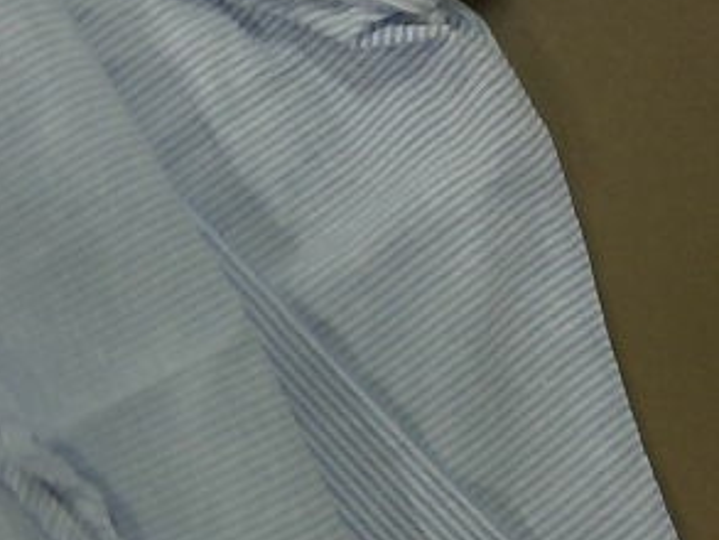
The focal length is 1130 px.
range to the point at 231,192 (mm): 264
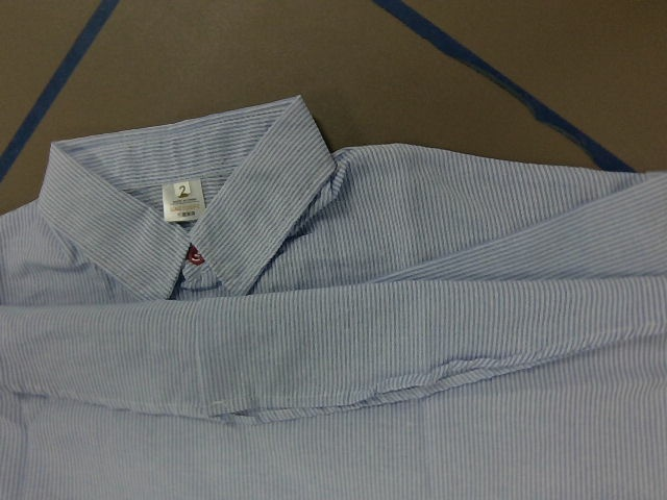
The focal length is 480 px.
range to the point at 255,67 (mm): 293
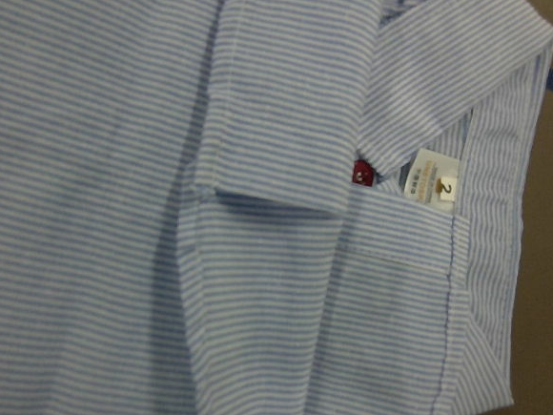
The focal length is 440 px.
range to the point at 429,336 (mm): 172
